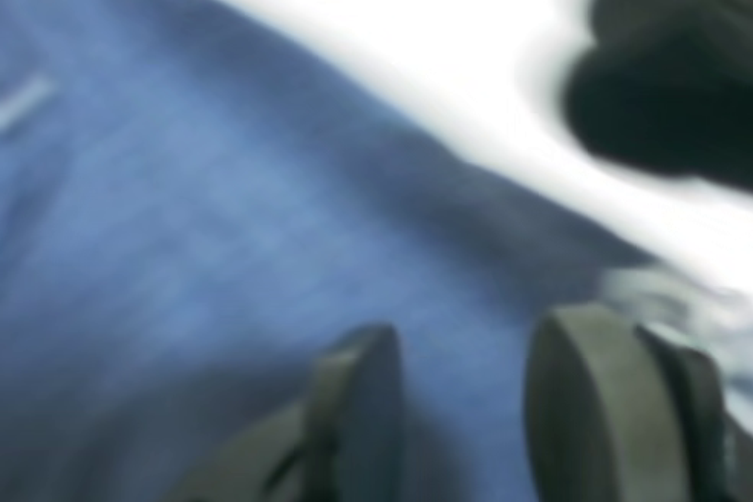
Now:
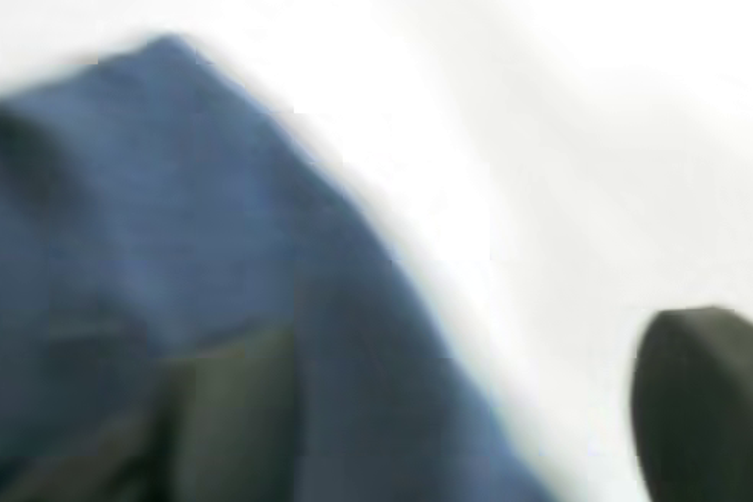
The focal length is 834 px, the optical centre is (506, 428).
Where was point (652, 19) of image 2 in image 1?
out of view
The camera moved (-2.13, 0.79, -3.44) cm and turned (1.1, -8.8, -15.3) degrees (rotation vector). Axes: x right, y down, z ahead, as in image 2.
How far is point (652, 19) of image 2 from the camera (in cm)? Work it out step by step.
Match in image 1: out of view, so can't triangulate
Depth by eye ~ 31.6 cm
